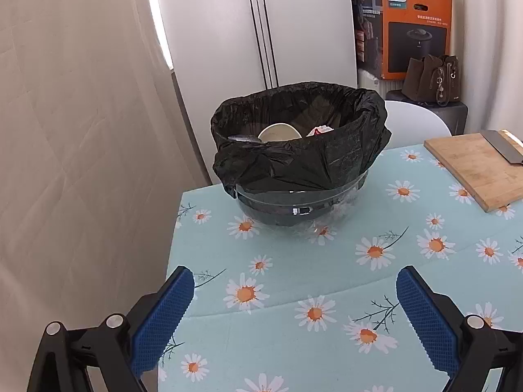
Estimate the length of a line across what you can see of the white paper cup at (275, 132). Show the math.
Physical size ~ 6.2 cm
Edges: (260, 133), (297, 131)
Size in pixels = sqrt((297 - 260)**2 + (133 - 131)**2) = 37 px
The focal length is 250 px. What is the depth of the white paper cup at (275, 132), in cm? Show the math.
Depth = focal length * physical size / size in pixels = 250 * 6.2 / 37 = 41.9 cm
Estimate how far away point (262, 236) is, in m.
0.420
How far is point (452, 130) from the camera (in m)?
1.059
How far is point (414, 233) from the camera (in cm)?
38.1
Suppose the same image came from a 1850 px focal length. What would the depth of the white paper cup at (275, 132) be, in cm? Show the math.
Depth = focal length * physical size / size in pixels = 1850 * 6.2 / 37 = 310.0 cm
